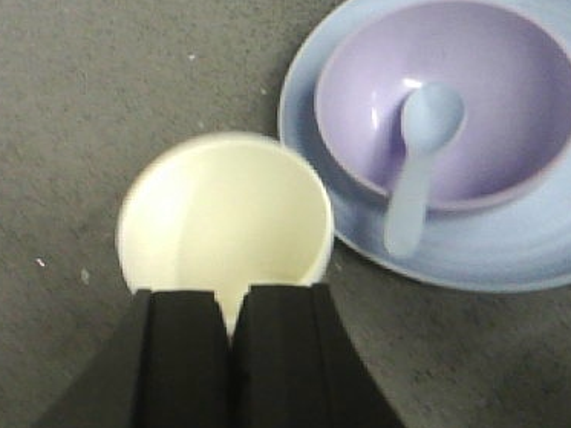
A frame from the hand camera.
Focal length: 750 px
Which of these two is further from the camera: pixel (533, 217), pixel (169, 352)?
pixel (533, 217)
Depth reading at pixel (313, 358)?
9.6 cm
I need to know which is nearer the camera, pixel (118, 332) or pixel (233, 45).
pixel (118, 332)
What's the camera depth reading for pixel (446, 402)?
38.5 cm
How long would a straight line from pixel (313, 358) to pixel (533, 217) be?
34.3 cm
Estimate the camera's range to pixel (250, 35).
51.2 cm
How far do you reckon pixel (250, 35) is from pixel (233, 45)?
1.3 cm
